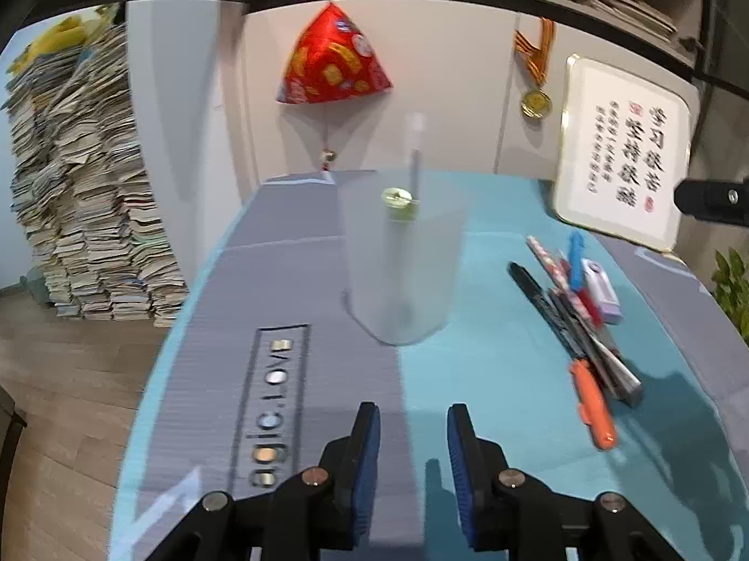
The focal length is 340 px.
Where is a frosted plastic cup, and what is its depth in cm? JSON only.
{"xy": [402, 264], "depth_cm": 17.7}
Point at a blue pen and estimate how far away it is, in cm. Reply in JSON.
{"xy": [575, 245], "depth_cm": 31.5}
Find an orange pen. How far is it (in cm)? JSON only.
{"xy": [593, 407], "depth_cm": 18.4}
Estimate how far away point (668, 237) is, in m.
0.346
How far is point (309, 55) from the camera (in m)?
0.340
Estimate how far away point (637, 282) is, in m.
0.301
